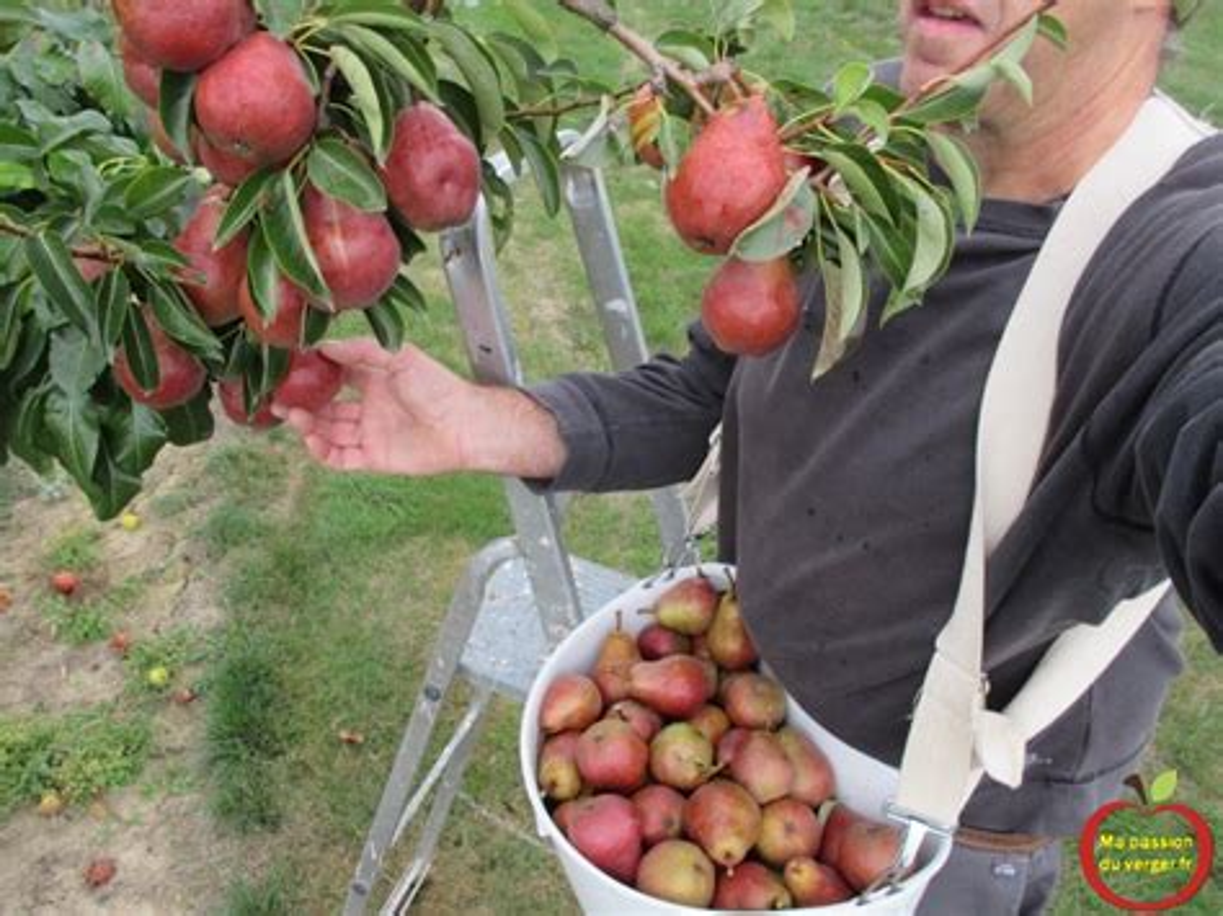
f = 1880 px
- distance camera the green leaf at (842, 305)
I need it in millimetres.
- approx. 1119 mm
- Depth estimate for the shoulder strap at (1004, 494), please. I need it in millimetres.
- approx. 1314 mm
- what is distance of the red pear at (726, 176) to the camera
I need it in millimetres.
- approx. 1073 mm
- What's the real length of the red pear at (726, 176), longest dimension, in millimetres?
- approx. 92 mm
